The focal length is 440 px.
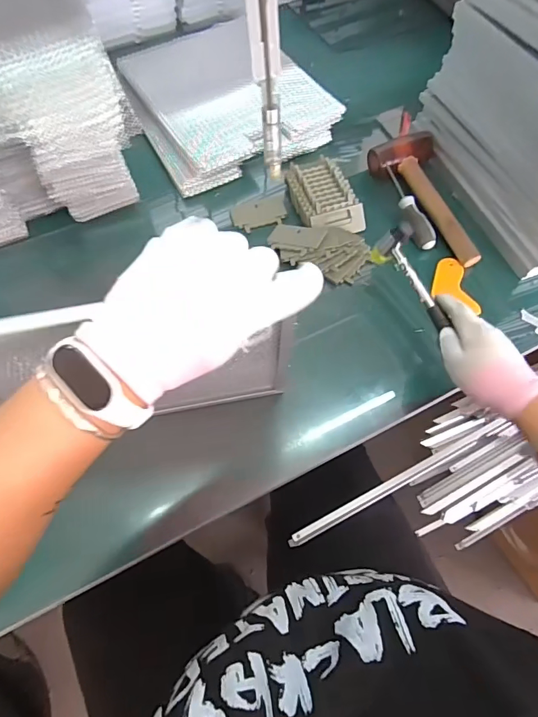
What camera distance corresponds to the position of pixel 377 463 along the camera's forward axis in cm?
77.1

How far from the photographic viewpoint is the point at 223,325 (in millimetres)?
290

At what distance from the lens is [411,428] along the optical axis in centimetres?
74.0

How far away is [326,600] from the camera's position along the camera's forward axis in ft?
1.068

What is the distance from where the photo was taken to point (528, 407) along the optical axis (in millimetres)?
447

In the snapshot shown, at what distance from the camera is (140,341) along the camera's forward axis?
27.9 cm

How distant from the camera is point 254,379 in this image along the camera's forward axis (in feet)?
1.807

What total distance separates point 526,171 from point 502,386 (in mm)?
312

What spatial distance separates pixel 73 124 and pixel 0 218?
0.232m

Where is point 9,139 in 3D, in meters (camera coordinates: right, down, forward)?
(-0.271, -0.230, 0.463)

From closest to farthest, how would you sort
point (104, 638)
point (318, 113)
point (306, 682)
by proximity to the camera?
1. point (306, 682)
2. point (104, 638)
3. point (318, 113)

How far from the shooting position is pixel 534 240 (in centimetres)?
60.3

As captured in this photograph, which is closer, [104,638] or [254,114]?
[104,638]

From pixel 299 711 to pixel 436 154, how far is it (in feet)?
2.476

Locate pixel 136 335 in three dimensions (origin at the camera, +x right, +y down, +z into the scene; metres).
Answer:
(-0.084, -0.014, 0.279)

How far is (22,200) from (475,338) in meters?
0.649

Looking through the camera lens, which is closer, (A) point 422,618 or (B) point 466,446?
(A) point 422,618

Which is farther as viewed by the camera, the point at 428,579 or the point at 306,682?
the point at 428,579

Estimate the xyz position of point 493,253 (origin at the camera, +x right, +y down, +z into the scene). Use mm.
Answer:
(353, -165, 693)

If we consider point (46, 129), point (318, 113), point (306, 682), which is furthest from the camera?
point (318, 113)

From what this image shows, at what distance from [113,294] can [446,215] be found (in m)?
0.574

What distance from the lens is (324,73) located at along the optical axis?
0.877m

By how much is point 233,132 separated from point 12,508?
0.657 meters
